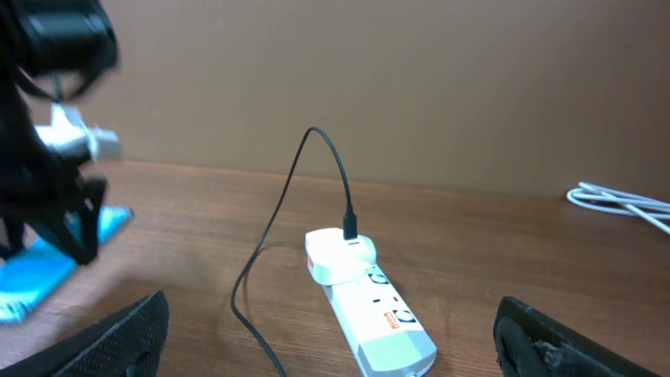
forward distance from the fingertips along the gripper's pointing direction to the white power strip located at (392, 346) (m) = 0.129
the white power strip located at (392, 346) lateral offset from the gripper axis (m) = right by 0.049
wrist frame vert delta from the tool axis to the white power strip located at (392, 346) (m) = down by 0.164
